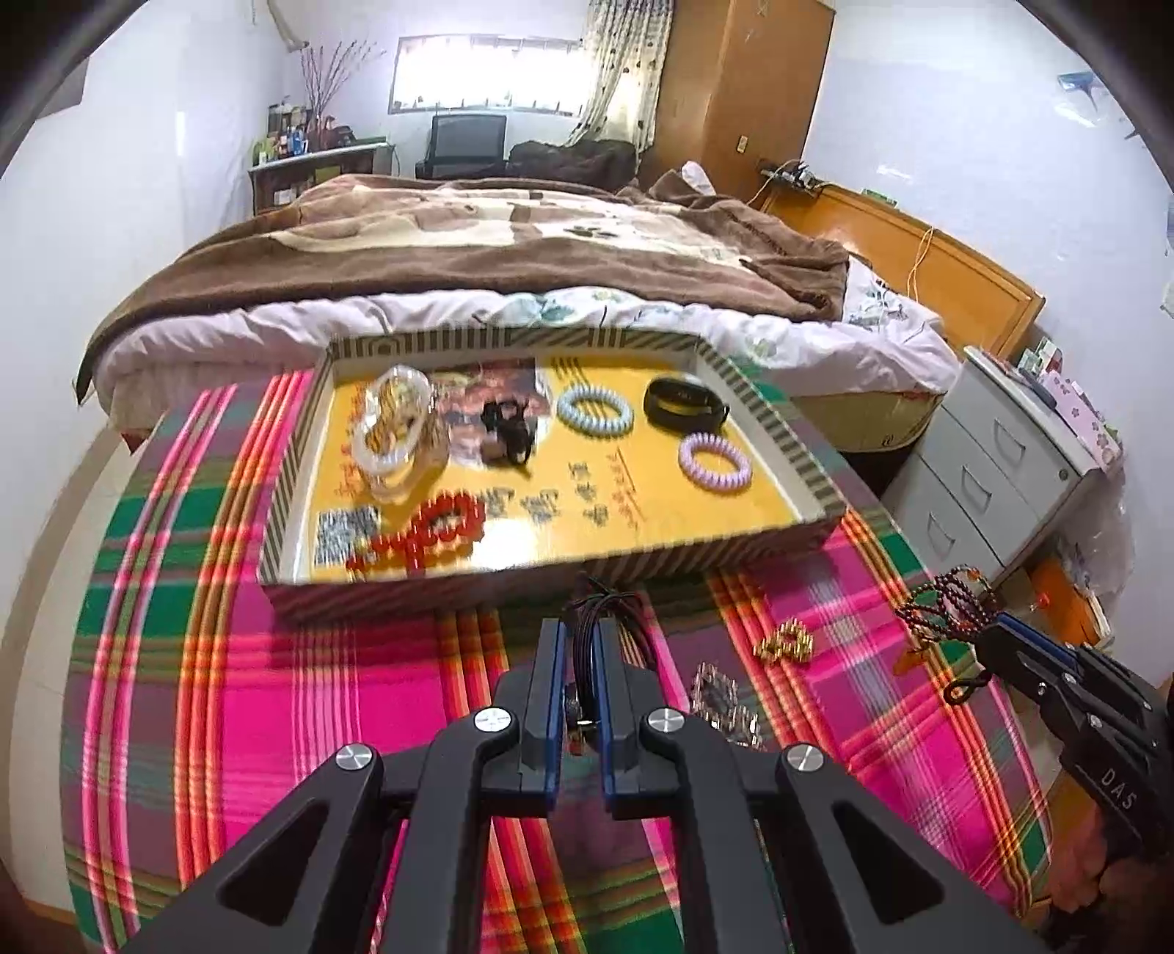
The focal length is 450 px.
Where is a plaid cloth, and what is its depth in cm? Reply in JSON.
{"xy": [242, 693], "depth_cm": 15.2}
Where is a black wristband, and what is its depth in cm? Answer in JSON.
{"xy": [679, 405], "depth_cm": 35.0}
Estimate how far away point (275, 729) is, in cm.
14.6
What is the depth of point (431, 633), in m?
0.195
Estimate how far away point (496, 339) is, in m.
0.345
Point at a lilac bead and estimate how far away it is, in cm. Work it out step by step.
Location: (698, 442)
Edges: (680, 446), (750, 481)
Size in the image = sqrt((750 - 680)^2 + (481 - 446)^2) = 78 px
Actual size ≈ 5.3 cm
Distance = focal length * actual size / size in the image = 450 * 5.3 / 78 = 30.6 cm
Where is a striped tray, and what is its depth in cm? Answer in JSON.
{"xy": [352, 359], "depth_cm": 31.3}
